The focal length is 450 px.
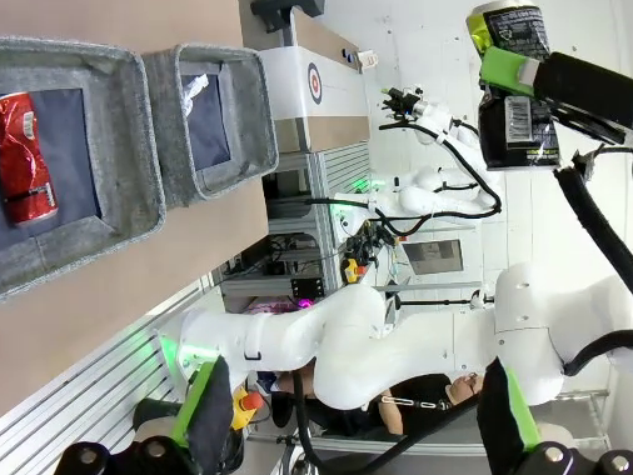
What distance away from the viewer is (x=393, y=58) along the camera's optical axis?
122.86 inches

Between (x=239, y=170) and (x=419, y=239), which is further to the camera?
(x=419, y=239)

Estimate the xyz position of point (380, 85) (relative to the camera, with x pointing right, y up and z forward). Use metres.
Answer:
(0.467, 1.124, 3.207)

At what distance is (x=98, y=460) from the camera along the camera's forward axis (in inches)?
3.50

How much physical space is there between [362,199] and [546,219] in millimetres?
1812

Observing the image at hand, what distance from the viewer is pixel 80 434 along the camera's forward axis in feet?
1.97

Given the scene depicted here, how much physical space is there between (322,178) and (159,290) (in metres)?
1.30

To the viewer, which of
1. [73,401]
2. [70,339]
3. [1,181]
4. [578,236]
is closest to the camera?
[1,181]

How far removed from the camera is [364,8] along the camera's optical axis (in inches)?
121.31

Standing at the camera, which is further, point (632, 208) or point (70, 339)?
point (632, 208)

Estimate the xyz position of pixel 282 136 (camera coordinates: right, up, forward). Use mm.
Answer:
(-137, 397, 1762)

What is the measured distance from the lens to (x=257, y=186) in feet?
3.06

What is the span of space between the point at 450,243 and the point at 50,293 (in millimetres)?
2407

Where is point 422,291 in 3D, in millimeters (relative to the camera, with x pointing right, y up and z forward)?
(749, -383, 3150)

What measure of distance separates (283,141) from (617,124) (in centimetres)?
163.0

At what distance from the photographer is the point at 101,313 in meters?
0.52

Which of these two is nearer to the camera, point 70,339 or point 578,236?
point 70,339

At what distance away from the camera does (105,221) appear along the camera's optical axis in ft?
1.70

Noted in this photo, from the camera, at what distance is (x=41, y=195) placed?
1.250 ft

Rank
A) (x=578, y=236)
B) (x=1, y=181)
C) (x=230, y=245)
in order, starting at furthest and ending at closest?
(x=578, y=236) > (x=230, y=245) > (x=1, y=181)

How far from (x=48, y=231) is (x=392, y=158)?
283.2 cm

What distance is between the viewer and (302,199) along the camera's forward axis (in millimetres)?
1900

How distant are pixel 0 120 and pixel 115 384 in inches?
19.88
